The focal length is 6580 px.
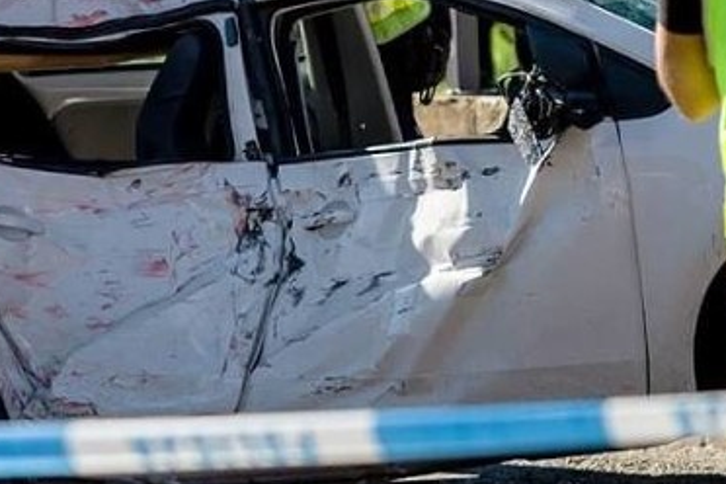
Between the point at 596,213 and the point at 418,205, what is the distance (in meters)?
0.57

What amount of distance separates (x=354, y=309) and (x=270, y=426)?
8.46 m

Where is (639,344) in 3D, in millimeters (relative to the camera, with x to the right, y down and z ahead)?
(682, 253, 16265)

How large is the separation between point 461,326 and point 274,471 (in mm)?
600

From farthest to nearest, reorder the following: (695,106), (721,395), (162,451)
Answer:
(721,395) > (695,106) > (162,451)

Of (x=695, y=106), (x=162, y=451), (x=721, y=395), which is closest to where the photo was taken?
(x=162, y=451)

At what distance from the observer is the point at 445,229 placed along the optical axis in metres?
16.5

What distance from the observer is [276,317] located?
16843 millimetres

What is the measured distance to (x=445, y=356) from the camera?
16.5m

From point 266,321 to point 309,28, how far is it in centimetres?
104

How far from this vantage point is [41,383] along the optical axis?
1733 centimetres

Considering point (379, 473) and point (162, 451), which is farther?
point (379, 473)

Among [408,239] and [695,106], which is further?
[408,239]

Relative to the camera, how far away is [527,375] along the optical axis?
16.4 m

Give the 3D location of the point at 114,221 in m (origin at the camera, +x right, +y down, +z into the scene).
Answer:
(-0.65, -0.05, 17.19)

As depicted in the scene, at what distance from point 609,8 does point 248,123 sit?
103 centimetres

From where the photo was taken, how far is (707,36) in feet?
35.4

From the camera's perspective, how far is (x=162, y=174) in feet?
56.2

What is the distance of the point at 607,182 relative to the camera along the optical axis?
16248 mm

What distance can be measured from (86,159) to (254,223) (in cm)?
96

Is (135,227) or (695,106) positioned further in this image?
(135,227)

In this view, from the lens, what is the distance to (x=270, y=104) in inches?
672

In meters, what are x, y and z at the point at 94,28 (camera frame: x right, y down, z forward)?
(-0.71, -0.57, 17.41)
